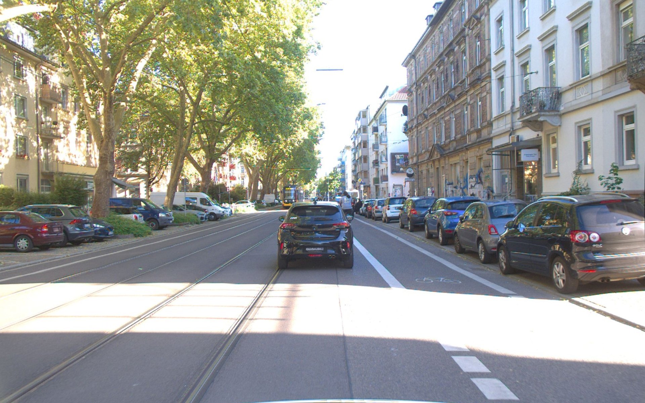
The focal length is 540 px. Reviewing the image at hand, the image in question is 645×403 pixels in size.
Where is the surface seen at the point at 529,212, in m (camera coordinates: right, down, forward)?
(4.06, 0.27, 10.89)

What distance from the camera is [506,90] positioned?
2941 cm

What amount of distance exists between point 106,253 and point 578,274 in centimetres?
1564

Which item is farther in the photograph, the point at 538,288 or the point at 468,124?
the point at 468,124

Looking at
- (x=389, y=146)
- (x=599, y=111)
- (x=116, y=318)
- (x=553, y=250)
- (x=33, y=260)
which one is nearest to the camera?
(x=116, y=318)

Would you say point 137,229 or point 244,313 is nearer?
point 244,313

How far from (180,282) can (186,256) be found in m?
5.62

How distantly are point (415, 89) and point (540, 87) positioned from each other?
98.4ft

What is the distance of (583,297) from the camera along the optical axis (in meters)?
8.81

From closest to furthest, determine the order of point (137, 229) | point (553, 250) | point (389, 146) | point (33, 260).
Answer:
point (553, 250) → point (33, 260) → point (137, 229) → point (389, 146)

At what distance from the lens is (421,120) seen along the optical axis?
51.2 m

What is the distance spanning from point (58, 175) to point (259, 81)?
1698 centimetres

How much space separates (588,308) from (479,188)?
2743cm

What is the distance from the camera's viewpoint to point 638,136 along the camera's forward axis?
58.4ft

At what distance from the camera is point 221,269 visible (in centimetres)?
1240

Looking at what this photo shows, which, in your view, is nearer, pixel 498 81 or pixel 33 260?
pixel 33 260

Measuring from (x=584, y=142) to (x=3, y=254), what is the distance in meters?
22.1

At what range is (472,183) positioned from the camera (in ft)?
118

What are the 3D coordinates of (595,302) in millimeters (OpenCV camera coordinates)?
(4153, 1547, 8431)

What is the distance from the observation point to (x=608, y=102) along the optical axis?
770 inches

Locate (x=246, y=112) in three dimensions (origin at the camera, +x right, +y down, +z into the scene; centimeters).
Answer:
(-652, -656, 4341)

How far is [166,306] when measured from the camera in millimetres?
8111

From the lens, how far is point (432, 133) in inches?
1892
